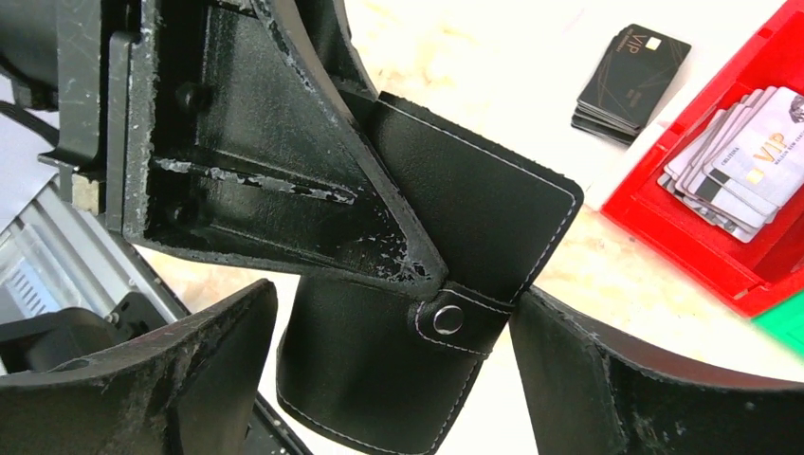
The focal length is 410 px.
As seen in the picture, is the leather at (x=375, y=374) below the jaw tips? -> Yes.
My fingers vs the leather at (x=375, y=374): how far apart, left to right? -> Left 0.5 cm.
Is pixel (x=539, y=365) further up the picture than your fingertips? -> No.
